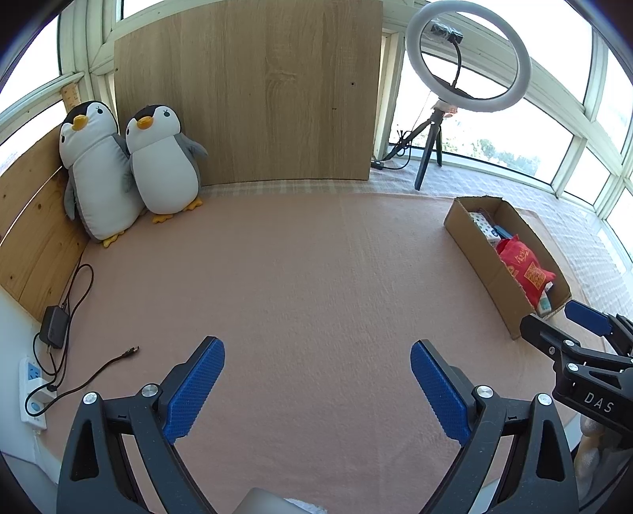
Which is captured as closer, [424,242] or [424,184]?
[424,242]

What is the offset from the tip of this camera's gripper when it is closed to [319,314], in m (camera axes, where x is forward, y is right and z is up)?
(0.166, 0.002, -0.021)

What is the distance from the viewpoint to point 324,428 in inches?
8.41

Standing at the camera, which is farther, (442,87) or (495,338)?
(442,87)

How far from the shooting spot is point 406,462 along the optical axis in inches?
7.31

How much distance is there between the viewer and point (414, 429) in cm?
20.9

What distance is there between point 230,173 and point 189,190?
104 millimetres

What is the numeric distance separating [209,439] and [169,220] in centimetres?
38.1

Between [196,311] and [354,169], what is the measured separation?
1.317 feet

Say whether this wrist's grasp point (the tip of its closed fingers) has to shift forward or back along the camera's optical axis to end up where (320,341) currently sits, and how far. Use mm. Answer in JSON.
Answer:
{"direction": "forward", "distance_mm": 145}

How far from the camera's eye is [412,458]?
0.19 metres

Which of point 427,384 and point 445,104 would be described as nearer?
point 427,384

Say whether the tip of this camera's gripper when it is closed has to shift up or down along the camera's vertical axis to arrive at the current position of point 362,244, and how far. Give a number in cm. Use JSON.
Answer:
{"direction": "up", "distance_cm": 7.4}

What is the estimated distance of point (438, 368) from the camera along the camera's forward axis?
0.264ft

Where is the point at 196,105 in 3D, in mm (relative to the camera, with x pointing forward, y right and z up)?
(347, -233, 315)

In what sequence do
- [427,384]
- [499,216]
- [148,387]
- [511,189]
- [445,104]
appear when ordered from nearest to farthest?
[148,387]
[427,384]
[445,104]
[499,216]
[511,189]

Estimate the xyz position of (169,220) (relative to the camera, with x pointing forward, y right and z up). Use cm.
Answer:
(39.5, -28.3, 9.3)

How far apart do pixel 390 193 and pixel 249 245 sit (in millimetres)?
300

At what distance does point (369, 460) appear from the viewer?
0.624ft

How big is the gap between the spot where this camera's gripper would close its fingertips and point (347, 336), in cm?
16.0

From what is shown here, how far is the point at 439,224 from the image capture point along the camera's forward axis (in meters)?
0.41

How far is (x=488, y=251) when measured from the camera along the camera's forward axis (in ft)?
1.02

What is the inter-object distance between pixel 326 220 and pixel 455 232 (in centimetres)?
23.2

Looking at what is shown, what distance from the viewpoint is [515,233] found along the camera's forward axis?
0.38 m

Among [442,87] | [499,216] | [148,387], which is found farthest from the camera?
[499,216]

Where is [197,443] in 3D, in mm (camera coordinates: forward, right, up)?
(189, -130, -187)

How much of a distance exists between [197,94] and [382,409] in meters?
0.58
